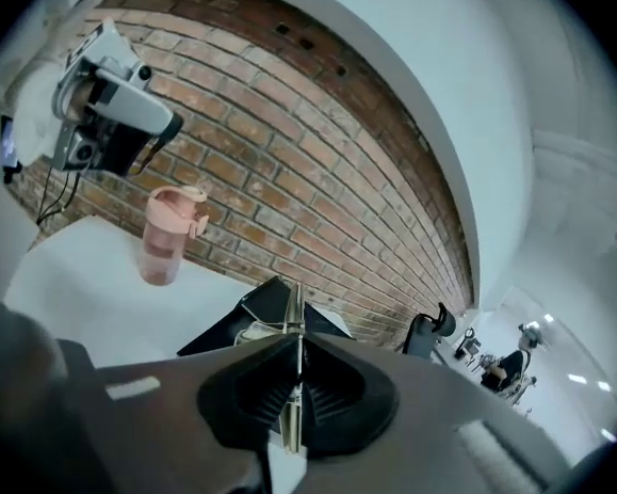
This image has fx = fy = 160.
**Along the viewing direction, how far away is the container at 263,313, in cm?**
about 26.3 cm

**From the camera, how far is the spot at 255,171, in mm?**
about 383 mm

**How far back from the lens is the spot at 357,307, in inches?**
about 30.4 in

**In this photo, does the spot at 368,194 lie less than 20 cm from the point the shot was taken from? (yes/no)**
no

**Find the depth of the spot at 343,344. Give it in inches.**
about 3.5 in

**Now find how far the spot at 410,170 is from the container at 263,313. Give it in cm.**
about 64.8 cm

